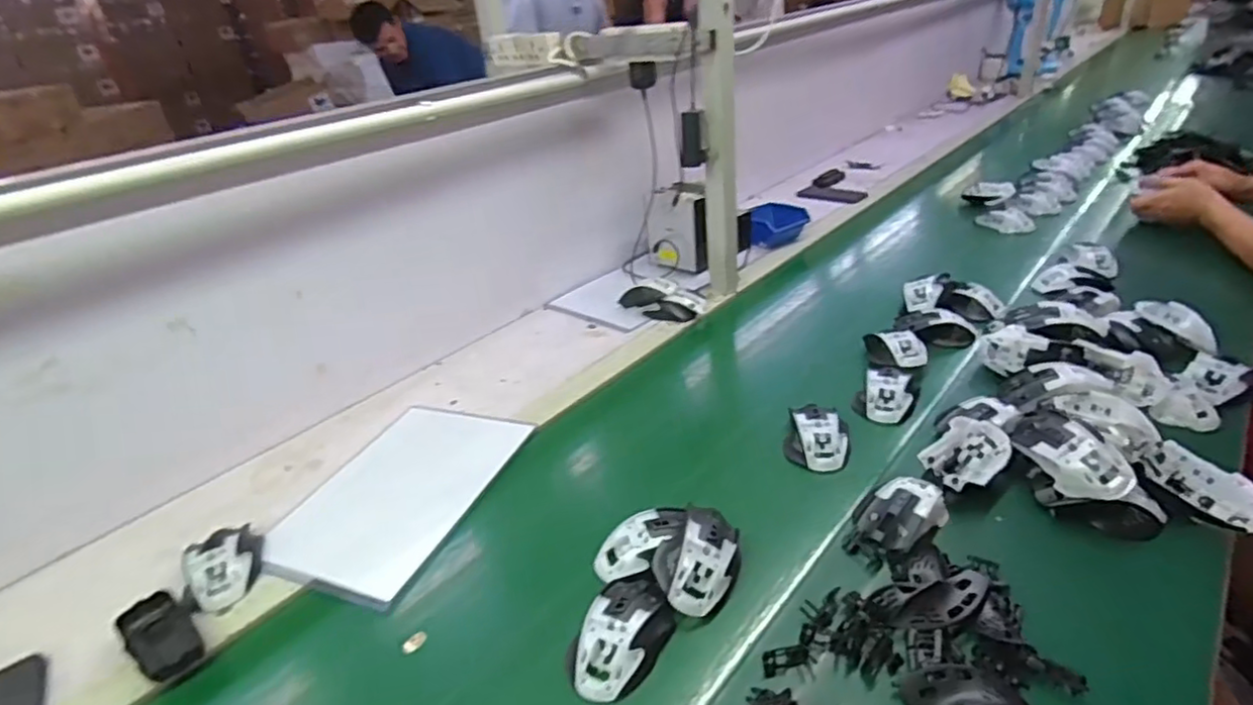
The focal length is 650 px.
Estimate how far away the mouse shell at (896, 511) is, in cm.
67.4
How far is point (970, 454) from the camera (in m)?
0.71
